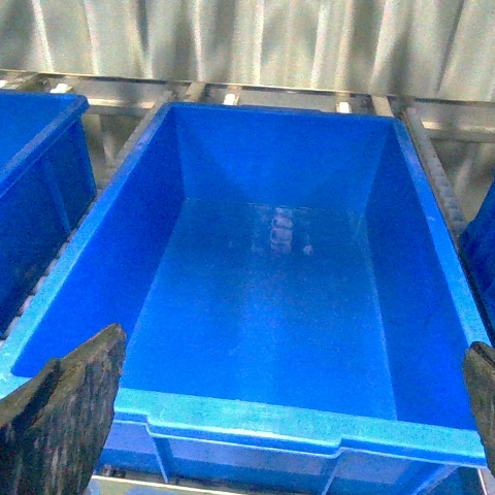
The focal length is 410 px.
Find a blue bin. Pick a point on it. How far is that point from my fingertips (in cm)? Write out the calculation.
Where the fingertips would meet: pixel (291, 340), depth: about 10.2 cm
Blue bin: pixel (268, 252), depth: about 63.8 cm
Ahead = object depth - fingertip depth = 63.8 - 10.2 = 53.6 cm
Right of the fingertips: about 1.2 cm
Down from the fingertips: about -2.3 cm
Total distance = sqrt(ahead^2 + right^2 + down^2) = sqrt(53.6^2 + 1.2^2 + (-2.3)^2) = 53.7 cm
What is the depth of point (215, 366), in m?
0.477
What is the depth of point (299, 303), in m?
0.557
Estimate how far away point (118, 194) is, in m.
0.447
